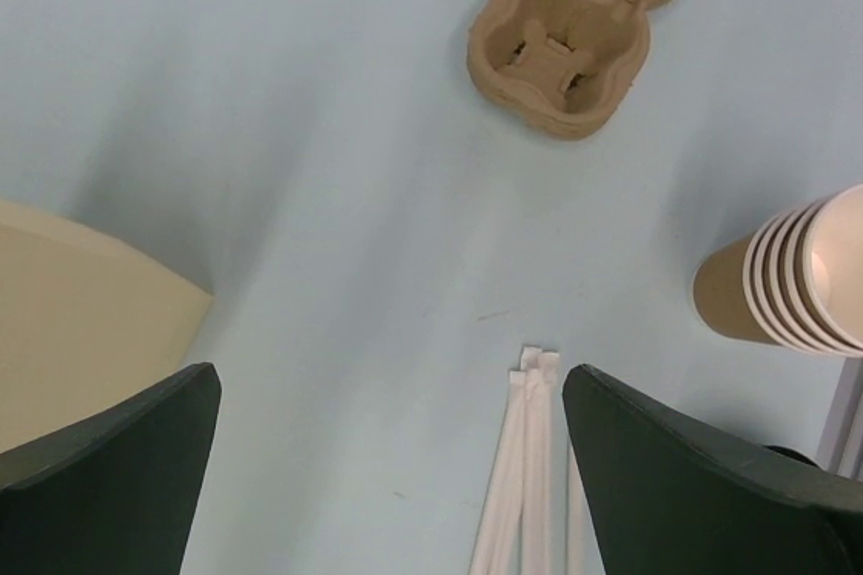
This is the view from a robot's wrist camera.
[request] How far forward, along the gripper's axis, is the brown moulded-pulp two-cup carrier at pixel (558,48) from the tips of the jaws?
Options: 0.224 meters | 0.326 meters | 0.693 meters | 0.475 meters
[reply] 0.326 meters
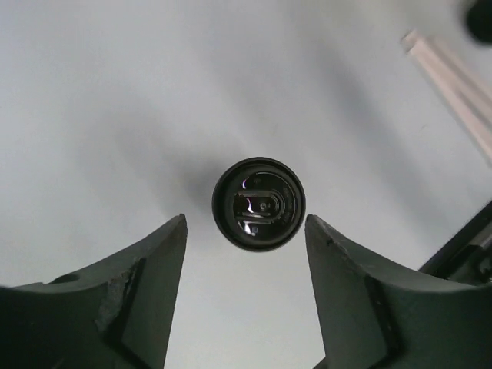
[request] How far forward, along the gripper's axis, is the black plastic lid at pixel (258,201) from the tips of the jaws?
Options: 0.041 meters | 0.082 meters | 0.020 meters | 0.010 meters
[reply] 0.082 meters
